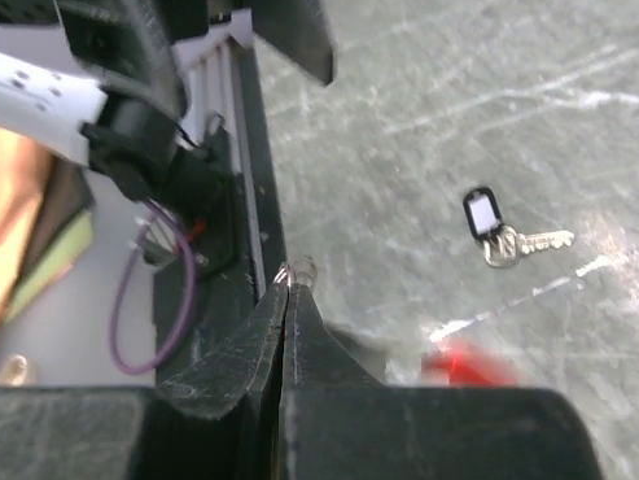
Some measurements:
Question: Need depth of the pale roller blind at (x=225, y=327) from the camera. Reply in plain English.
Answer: I don't see the pale roller blind anywhere in the frame.

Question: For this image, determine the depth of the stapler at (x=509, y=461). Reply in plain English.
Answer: This photo doesn't show any stapler.

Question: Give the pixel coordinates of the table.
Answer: (x=506, y=234)

